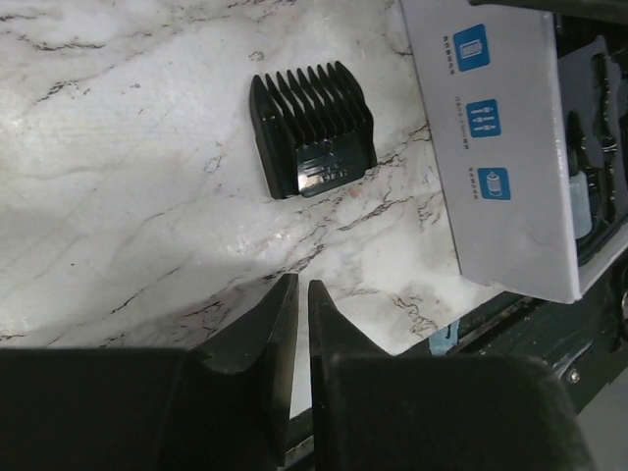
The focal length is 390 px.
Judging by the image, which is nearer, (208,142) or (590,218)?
(208,142)

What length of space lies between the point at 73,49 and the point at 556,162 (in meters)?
0.172

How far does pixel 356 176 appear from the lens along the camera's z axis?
16.1 cm

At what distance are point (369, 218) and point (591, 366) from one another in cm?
28.9

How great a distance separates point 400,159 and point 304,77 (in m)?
0.064

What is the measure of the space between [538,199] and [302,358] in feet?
0.401

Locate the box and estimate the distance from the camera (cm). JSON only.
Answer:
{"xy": [510, 216], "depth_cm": 17.7}

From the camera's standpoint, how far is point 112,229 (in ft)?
0.404

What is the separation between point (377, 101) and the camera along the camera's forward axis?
0.572 ft

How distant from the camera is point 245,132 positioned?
0.143 metres

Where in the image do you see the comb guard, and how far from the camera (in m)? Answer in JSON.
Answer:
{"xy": [311, 132], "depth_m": 0.144}

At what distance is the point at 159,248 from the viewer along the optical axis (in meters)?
0.132

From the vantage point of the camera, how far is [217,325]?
146mm

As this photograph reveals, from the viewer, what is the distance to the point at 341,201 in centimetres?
17.1

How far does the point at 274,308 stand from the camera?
10.7 cm

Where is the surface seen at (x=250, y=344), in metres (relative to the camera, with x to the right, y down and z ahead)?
(-0.014, 0.022, 0.082)

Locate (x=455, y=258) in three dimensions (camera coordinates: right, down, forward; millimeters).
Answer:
(79, 10, 219)

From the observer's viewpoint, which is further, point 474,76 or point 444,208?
point 444,208

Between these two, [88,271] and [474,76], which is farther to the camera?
[474,76]
